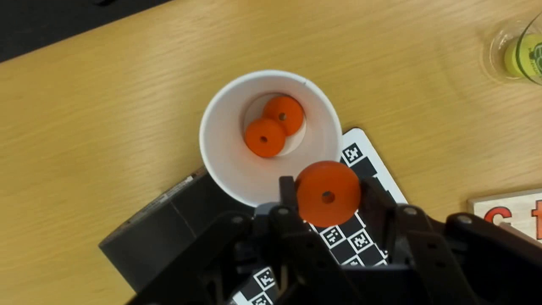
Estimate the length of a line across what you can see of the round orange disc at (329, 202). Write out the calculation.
Real span ≈ 3.5 cm
Opposite edges: (324, 161), (333, 226)
Span in pixels = √((333 - 324)² + (226 - 161)²) = 66 px
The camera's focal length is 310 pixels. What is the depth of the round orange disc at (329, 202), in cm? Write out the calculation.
Distance = focal length × real span / span in pixels = 310 × 3.5 / 66 = 16.4 cm
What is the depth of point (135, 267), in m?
0.208
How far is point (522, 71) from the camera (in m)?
0.244
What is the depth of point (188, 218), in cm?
20.2
